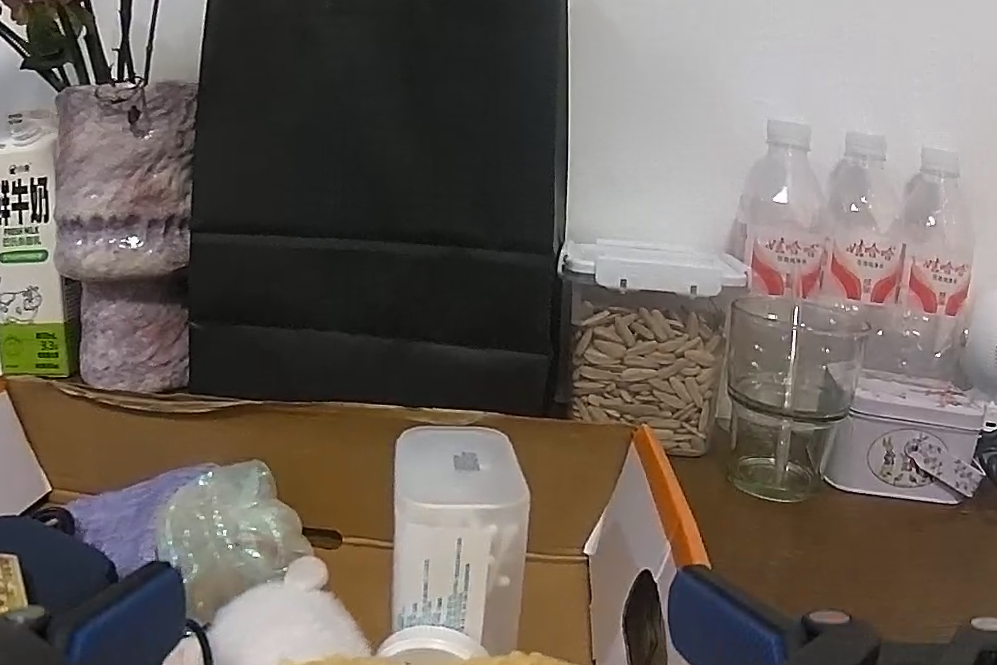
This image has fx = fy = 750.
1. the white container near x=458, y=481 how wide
4.0 centimetres
